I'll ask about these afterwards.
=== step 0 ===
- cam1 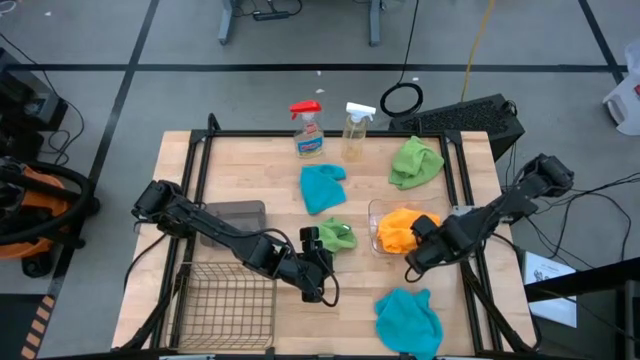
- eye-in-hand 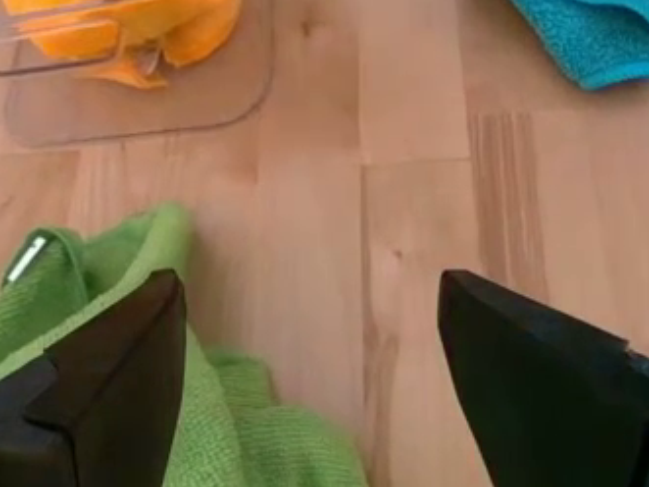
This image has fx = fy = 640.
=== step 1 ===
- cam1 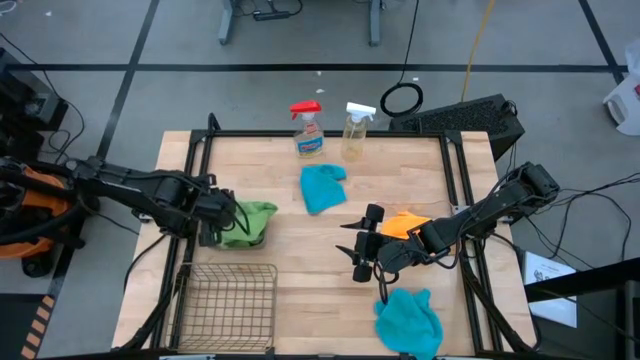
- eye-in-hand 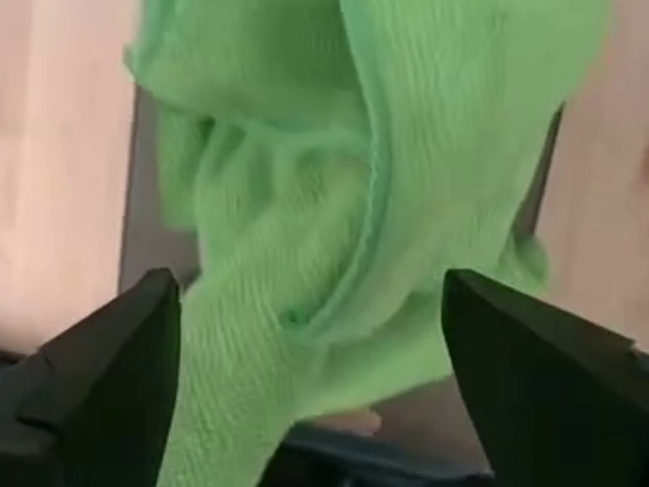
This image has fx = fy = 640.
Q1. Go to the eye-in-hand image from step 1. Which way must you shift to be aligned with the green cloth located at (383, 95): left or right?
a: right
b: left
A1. a

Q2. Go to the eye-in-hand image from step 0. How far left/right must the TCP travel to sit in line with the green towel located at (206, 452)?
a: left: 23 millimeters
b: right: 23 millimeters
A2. a

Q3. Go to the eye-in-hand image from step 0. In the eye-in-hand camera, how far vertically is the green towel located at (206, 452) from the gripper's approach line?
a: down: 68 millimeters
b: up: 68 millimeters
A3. a

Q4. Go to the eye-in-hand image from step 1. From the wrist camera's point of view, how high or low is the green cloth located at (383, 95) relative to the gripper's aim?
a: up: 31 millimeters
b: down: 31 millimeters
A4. a

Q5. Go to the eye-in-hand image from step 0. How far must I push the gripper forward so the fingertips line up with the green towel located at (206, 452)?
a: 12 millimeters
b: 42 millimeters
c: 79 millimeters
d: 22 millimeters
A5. b

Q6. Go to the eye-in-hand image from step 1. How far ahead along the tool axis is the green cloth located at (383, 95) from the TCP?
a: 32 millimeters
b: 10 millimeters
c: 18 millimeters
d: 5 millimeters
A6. a

